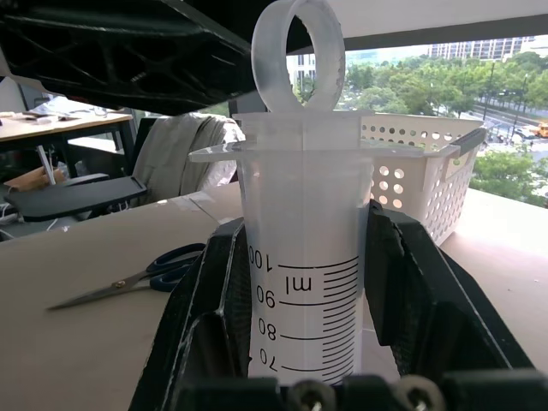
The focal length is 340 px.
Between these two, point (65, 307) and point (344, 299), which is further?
point (65, 307)

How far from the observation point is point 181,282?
0.07 meters

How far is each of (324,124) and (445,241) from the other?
1.397ft

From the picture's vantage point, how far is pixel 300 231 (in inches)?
3.23

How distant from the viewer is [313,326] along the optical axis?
0.09 meters

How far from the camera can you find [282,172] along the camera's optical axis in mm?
81

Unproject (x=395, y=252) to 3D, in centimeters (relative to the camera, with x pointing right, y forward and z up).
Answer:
(2.7, 7.2, -1.0)

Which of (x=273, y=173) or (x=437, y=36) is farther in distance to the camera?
(x=437, y=36)

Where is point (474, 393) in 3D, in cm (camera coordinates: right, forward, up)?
(3.9, 6.4, -3.6)

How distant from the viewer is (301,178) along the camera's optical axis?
0.08m

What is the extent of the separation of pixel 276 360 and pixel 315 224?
0.134 feet

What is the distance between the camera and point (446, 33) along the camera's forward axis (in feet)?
1.91

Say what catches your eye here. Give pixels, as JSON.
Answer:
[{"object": "white ring-ended plunger", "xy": [300, 128]}]

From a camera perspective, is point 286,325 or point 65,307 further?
point 65,307

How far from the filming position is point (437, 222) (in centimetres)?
36.4

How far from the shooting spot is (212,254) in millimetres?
73

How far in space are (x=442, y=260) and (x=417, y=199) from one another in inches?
10.56
